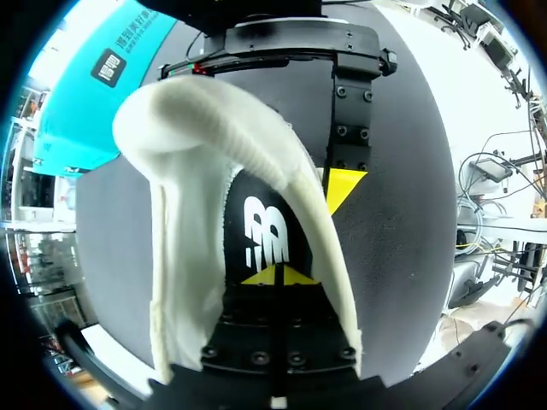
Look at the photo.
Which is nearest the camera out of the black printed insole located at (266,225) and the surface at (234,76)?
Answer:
The black printed insole located at (266,225).
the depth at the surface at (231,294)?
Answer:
Roughly 7.5 centimeters.
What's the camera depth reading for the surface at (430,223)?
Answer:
Roughly 11.8 centimeters.
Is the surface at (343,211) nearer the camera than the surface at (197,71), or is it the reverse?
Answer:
The surface at (197,71).
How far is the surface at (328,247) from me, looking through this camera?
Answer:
Roughly 7.0 centimeters.
